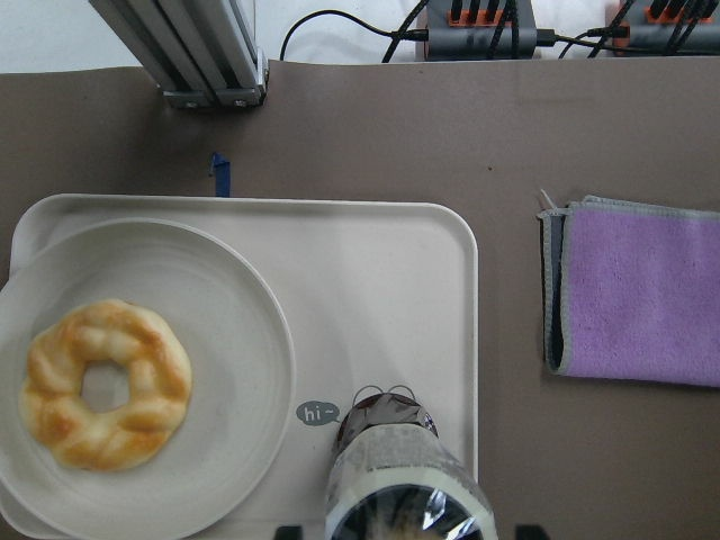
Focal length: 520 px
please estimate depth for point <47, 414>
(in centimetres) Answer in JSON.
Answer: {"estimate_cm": 31.3}
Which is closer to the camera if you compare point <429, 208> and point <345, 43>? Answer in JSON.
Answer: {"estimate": "point <429, 208>"}
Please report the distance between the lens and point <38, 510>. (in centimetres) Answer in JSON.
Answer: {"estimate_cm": 31.2}
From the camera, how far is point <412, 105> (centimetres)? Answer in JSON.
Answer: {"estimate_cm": 36.7}
